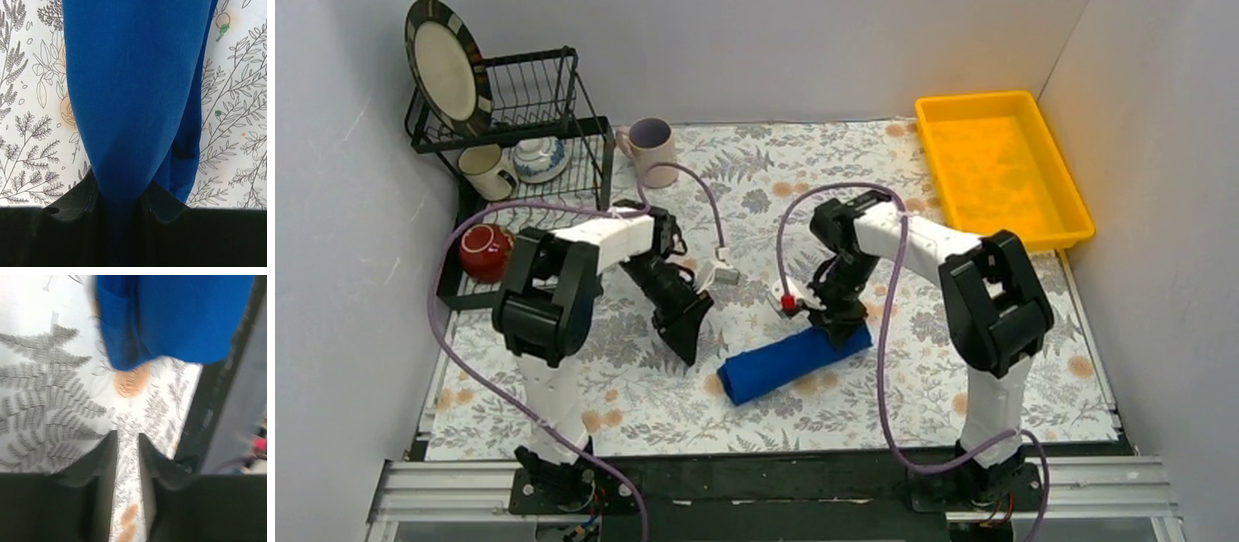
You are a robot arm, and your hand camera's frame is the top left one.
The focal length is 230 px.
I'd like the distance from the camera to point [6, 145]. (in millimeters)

201 millimeters.

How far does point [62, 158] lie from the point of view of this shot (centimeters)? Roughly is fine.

19 centimeters.

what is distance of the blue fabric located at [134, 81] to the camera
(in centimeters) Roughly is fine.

9 centimeters.

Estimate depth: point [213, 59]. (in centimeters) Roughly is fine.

15 centimeters.

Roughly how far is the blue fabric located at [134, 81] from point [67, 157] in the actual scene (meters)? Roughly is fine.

0.12 meters.

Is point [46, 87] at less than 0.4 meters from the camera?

Yep.

